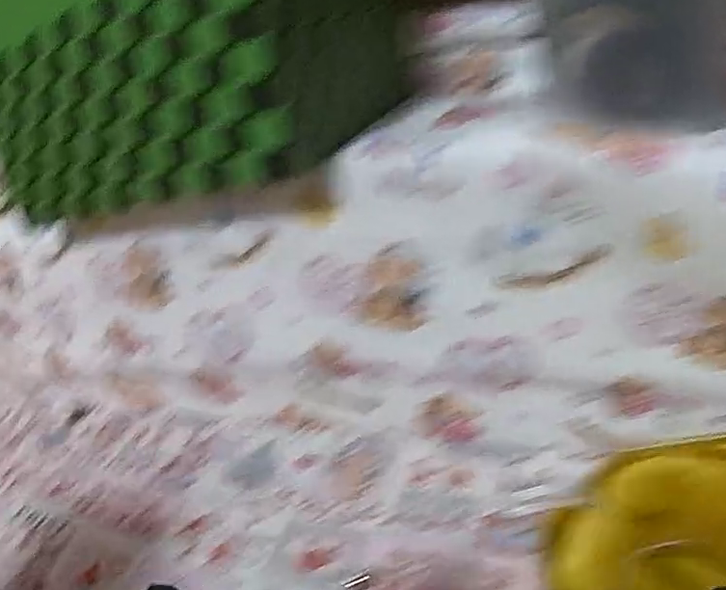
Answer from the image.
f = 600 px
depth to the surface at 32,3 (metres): 0.199
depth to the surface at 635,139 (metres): 0.184
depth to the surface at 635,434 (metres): 0.230
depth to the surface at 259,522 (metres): 0.252
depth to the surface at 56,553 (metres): 0.254
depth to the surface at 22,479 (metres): 0.320
